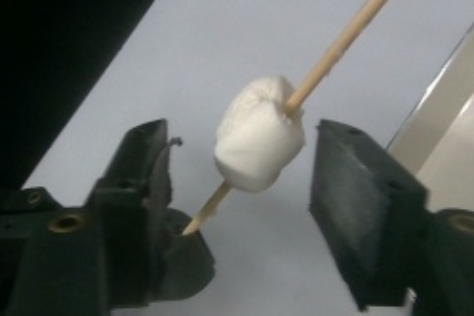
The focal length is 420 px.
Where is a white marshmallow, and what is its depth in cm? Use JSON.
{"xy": [259, 138], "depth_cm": 7.9}
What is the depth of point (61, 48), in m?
0.791
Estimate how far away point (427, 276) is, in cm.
6.5
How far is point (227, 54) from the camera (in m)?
0.309
